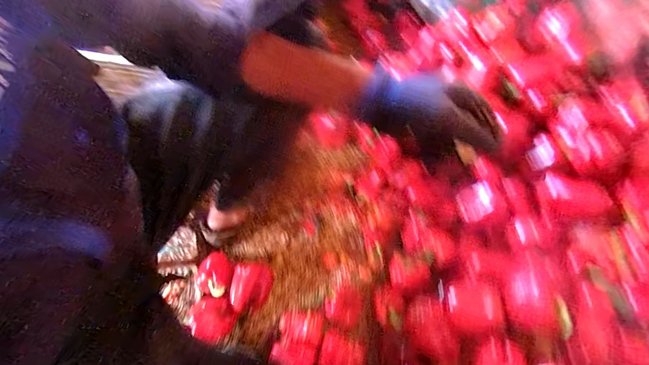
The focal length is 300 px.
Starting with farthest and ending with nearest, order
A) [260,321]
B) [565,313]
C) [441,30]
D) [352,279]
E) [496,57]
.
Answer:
[441,30]
[496,57]
[352,279]
[260,321]
[565,313]

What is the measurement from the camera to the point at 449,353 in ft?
1.869

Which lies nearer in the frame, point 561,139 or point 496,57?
point 561,139

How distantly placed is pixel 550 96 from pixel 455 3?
36.2cm

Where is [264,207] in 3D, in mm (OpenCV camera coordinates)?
(-158, 65, 803)

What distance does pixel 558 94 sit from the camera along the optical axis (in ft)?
2.370

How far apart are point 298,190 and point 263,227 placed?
0.456 ft

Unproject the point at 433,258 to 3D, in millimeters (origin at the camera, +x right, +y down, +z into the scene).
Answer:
(243, 170, 677)

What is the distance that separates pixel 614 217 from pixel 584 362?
279 millimetres

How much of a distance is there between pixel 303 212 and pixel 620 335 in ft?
2.178

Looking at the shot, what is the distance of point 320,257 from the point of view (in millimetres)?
749

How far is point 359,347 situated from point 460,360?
0.184m

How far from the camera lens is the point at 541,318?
0.522m

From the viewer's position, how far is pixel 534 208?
669 mm

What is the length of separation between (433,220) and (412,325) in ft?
0.795

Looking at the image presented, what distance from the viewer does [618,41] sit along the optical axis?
2.564 feet

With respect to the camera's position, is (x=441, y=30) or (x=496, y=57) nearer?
(x=496, y=57)

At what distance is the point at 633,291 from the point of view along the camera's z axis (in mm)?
544

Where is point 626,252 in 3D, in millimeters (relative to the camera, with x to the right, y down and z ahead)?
(568, 131, 570)

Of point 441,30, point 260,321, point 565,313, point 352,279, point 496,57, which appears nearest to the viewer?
point 565,313

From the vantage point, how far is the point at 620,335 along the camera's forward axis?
1.749ft

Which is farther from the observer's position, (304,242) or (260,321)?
(304,242)

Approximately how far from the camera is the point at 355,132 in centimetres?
84.7
